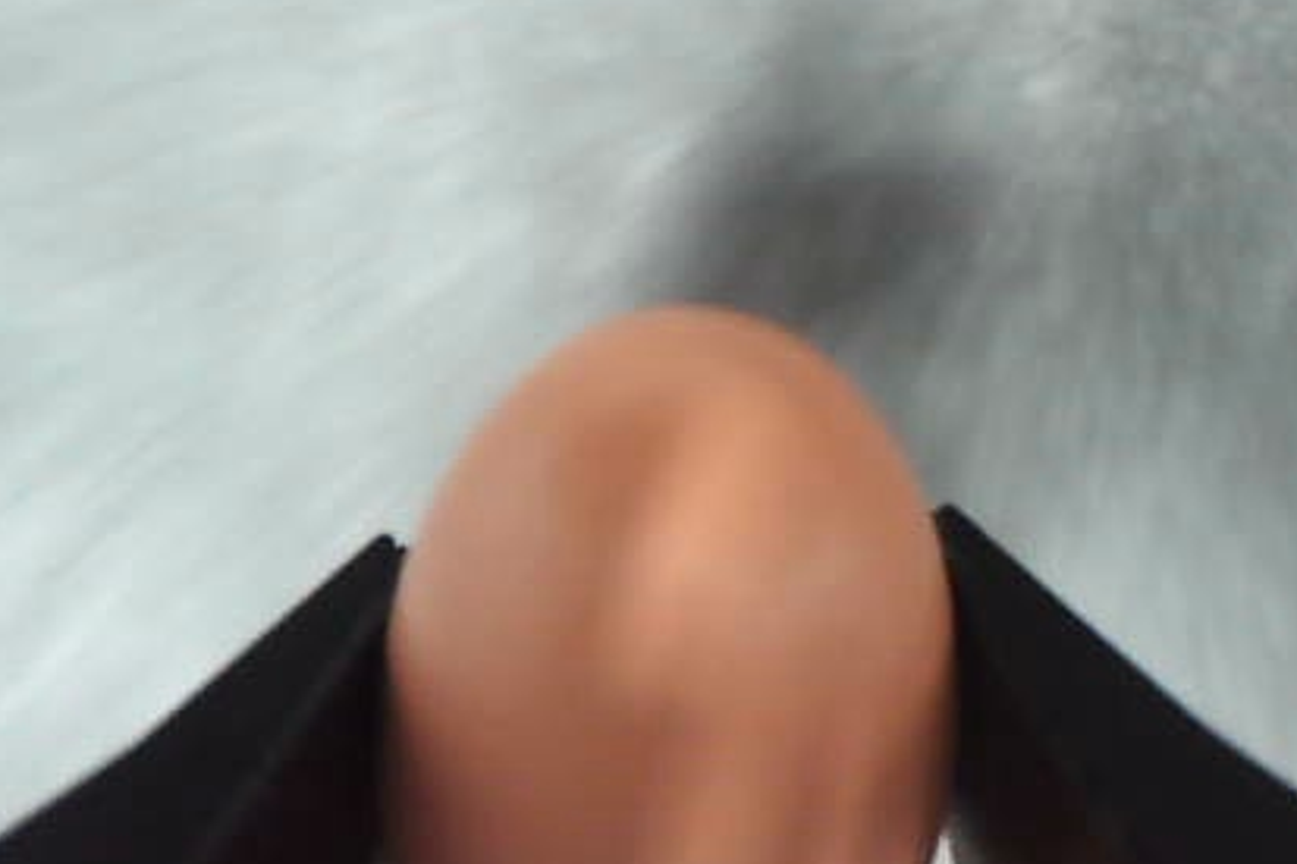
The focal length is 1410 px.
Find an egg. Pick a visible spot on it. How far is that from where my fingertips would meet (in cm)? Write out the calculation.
Where the fingertips would meet: pixel (670, 568), depth ~ 12.3 cm
Egg: pixel (673, 658), depth ~ 8.9 cm
Ahead = object depth - fingertip depth = 8.9 - 12.3 = -3.4 cm
Right of the fingertips ~ 0.0 cm
Down from the fingertips ~ -0.3 cm
Total distance = sqrt(ahead**2 + right**2 + down**2) = sqrt((-3.4)**2 + 0.0**2 + (-0.3)**2) = 3.4 cm
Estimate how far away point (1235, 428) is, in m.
0.14
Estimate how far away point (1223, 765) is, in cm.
8.1
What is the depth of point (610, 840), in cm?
8.8
